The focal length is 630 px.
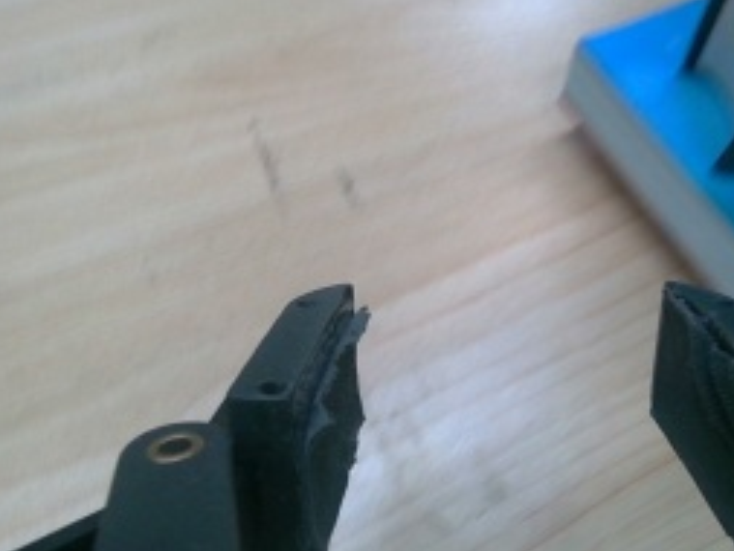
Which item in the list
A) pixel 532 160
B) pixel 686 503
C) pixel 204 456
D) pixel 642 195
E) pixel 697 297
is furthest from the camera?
pixel 532 160

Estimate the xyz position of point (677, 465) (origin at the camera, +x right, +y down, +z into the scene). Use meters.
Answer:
(0.079, 0.048, 0.150)

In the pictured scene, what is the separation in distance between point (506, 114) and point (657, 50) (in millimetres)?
53

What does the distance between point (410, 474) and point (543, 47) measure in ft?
0.51

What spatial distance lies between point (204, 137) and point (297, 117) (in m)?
0.03

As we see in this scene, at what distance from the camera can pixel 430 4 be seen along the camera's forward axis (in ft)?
0.77

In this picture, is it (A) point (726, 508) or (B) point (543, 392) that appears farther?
(B) point (543, 392)

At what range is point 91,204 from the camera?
0.20 meters

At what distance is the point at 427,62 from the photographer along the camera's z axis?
22.1 centimetres

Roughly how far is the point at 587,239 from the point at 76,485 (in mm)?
153

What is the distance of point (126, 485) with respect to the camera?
2.54 inches

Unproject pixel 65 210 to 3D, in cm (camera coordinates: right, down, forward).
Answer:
(-9.2, -2.0, 20.4)

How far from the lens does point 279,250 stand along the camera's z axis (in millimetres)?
190

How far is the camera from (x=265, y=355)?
0.268 feet

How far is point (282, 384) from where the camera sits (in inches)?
2.92

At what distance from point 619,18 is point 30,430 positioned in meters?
0.23

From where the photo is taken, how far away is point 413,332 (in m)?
0.17

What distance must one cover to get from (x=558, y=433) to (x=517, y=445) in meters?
0.01

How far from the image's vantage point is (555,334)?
16.9cm

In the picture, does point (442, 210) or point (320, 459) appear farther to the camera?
point (442, 210)

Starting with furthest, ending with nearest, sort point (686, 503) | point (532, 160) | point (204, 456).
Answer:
point (532, 160) → point (686, 503) → point (204, 456)

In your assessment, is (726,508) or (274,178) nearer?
(726,508)

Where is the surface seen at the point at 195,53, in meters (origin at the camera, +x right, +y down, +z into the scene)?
(-0.060, -0.079, 0.233)
